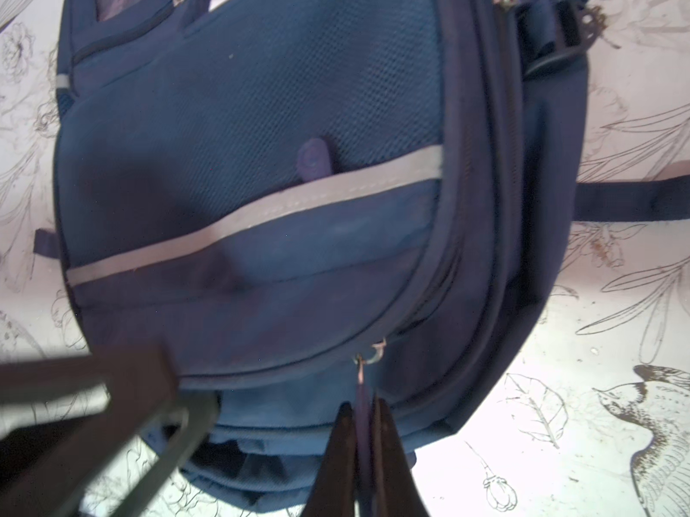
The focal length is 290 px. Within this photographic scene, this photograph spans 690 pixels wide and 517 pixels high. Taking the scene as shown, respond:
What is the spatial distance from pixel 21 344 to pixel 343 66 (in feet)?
1.479

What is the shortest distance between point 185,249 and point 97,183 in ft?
0.241

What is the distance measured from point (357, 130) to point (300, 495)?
18.6cm

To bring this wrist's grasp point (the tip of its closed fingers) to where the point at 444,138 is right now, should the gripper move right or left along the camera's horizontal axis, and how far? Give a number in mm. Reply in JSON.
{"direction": "right", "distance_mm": 22}

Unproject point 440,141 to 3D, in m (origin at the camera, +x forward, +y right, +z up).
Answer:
(0.082, 0.027, 0.031)

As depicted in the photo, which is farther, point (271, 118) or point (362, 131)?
point (271, 118)

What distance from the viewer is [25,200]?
13.42 inches

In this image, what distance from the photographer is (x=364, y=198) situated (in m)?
0.090

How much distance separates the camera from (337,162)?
97 millimetres

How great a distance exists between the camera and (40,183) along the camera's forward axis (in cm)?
33.4

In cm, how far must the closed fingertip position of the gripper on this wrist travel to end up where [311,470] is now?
8.3

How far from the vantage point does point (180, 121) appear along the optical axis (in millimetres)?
137

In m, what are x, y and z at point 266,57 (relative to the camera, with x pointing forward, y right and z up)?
(0.115, -0.030, 0.074)

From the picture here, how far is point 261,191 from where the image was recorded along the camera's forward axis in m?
0.116

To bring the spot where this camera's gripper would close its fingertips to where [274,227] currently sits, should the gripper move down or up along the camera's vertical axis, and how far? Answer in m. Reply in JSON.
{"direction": "up", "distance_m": 0.060}

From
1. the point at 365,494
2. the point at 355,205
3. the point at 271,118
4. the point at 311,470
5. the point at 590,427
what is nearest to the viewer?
the point at 365,494

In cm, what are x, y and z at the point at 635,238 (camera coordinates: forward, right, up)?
(16.9, 17.9, 1.2)

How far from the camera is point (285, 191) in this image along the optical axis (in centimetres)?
10.4

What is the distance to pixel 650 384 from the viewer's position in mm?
166

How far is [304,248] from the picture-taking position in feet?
0.338

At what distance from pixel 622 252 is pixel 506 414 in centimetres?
12.1

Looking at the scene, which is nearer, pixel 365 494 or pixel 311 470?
pixel 365 494

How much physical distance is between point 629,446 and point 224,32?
0.303m

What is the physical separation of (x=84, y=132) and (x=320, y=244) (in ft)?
0.546

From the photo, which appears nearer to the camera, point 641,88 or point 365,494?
point 365,494

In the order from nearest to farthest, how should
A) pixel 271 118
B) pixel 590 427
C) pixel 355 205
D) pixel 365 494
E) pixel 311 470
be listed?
pixel 365 494 < pixel 355 205 < pixel 271 118 < pixel 311 470 < pixel 590 427

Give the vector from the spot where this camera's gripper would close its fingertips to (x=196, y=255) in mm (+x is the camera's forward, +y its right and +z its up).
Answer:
(39, -72, 51)
